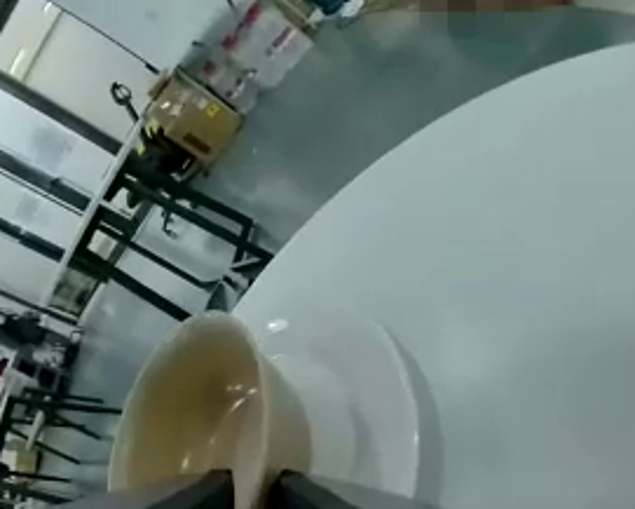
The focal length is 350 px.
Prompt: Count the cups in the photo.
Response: One

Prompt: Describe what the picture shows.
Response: A gripper holds a tilted cream-colored cup by its rim over a white saucer on a round white table, with metal frames and cardboard boxes on a grey floor in the background.

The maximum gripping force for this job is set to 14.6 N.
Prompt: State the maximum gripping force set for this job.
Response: 14.6 N

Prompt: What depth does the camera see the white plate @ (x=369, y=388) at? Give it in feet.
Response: 0.5 feet.

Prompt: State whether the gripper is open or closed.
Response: Closed on the cup's rim

